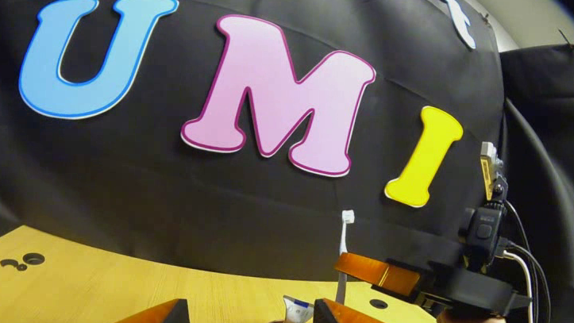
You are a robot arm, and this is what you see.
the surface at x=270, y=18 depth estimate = 18.0 in
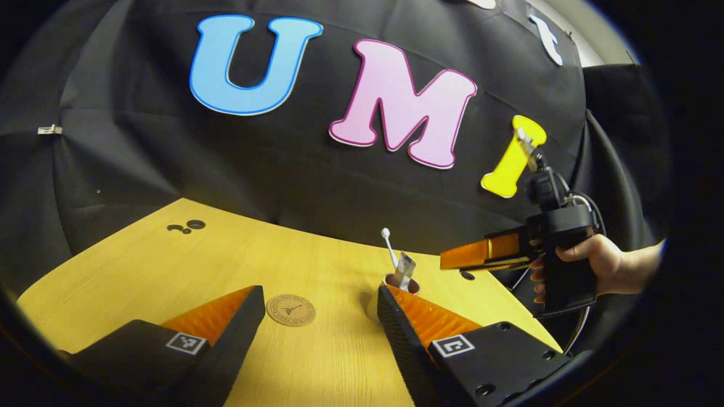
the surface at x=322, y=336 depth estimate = 13.5 in
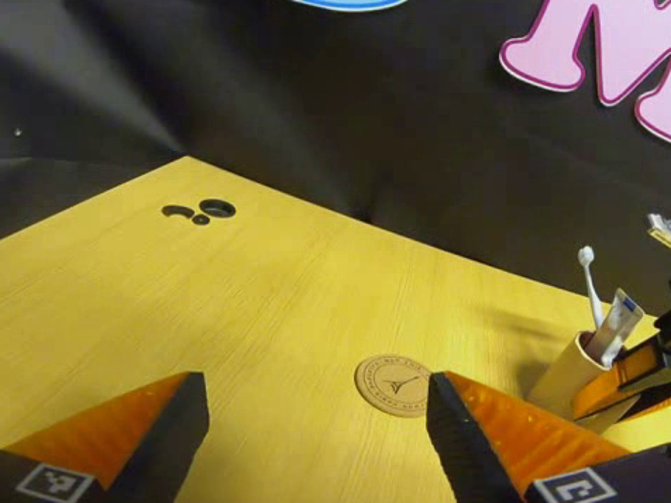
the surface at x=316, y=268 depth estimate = 22.7 in
